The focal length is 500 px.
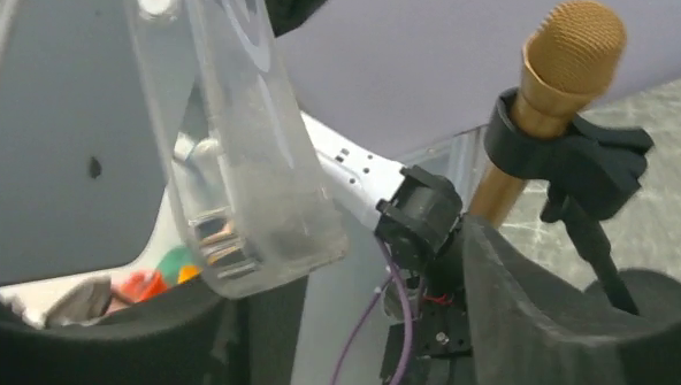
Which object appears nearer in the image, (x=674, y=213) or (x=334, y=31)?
(x=674, y=213)

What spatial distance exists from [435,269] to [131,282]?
2139 millimetres

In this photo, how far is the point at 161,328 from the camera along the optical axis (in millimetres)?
69

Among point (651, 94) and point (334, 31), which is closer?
point (651, 94)

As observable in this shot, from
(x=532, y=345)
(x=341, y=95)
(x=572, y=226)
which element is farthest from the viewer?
(x=341, y=95)

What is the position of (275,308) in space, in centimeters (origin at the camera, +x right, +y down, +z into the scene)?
(-1.3, 2.3, 10.6)

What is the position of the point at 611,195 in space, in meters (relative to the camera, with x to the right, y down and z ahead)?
(0.159, 0.002, 0.275)

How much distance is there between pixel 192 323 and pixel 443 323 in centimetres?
49.6

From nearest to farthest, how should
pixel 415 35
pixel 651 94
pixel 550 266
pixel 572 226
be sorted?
pixel 572 226, pixel 550 266, pixel 651 94, pixel 415 35

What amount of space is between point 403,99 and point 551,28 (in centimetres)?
55.2

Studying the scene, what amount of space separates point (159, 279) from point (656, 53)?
2.167m

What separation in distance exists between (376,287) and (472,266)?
554 mm

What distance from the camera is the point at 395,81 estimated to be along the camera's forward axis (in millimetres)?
760

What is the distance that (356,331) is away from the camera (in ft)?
2.052

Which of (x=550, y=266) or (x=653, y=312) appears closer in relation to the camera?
(x=653, y=312)

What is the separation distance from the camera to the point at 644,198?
495 millimetres

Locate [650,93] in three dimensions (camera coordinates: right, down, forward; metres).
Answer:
(0.403, -0.128, 0.595)

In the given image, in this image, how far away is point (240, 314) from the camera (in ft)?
0.285

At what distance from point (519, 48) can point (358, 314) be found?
42.1 centimetres

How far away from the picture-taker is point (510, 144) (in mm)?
298

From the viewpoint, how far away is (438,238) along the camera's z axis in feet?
1.620

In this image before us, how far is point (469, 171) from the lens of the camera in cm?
71.6

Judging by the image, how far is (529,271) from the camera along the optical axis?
9.5cm
